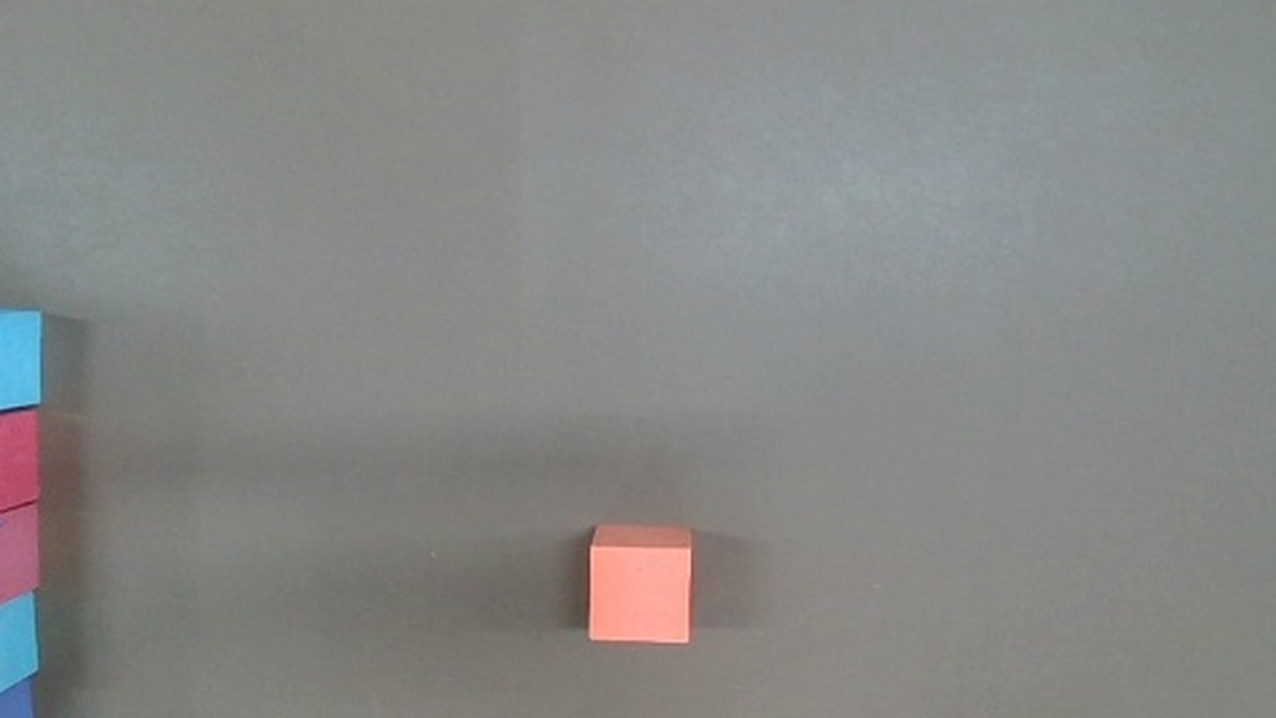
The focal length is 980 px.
Query: Width of the orange block at x=636, y=561 please. (in cm)
Result: approx. 6.0 cm
Query: Estimate depth: the orange block at x=636, y=561. (in cm)
Result: approx. 59.3 cm
